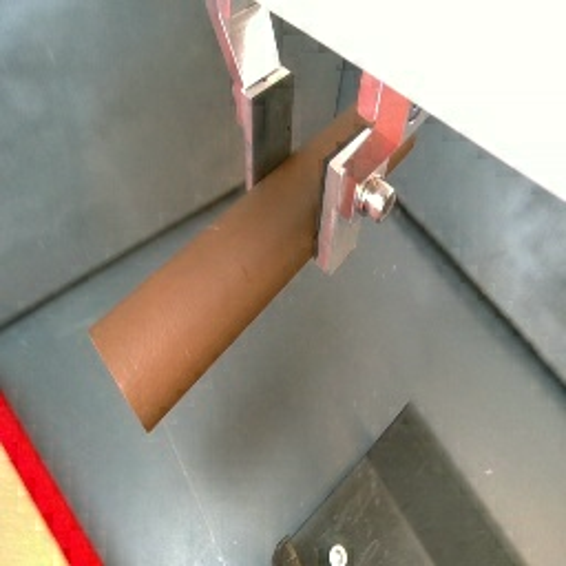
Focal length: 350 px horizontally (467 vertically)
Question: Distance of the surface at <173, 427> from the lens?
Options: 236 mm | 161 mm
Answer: 236 mm

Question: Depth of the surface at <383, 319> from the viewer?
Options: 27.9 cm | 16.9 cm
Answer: 27.9 cm

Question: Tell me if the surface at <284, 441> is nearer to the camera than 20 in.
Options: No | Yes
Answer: Yes

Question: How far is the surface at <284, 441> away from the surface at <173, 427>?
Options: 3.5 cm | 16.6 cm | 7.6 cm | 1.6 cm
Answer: 7.6 cm

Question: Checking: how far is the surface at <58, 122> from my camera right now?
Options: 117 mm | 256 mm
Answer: 256 mm

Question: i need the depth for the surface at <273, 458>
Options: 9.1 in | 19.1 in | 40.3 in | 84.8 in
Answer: 9.1 in

